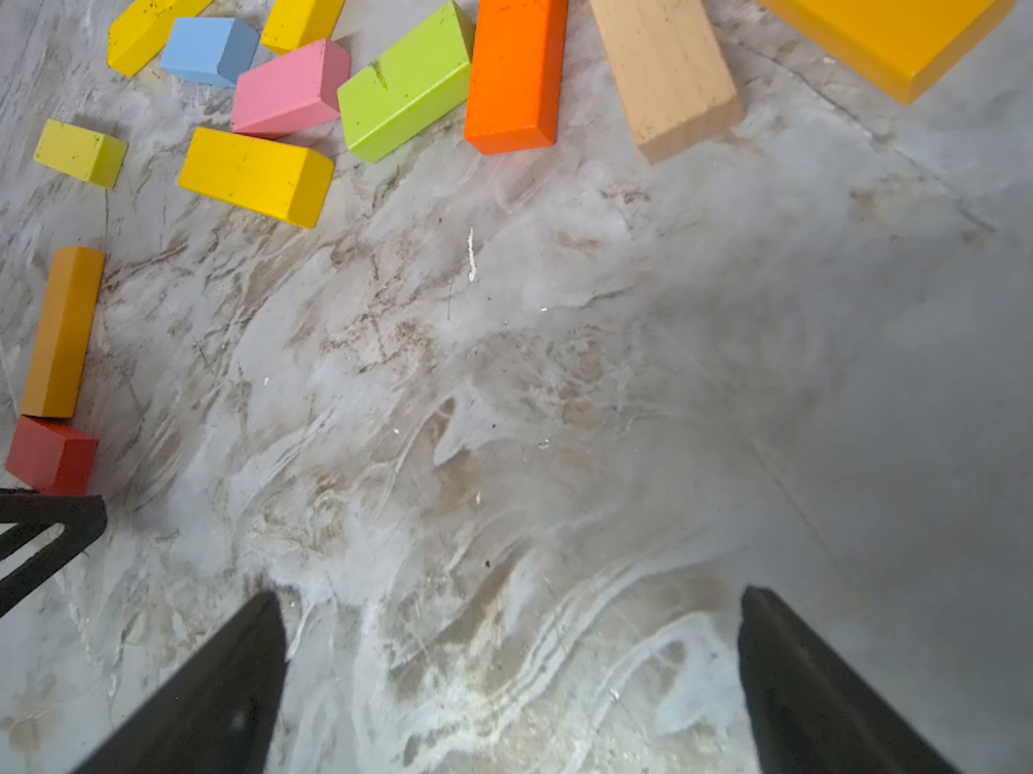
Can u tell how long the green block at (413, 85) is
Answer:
6.1 cm
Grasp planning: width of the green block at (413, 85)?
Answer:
3.3 cm
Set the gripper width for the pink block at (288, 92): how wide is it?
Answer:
3.2 cm
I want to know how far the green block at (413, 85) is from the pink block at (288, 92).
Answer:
7.3 cm
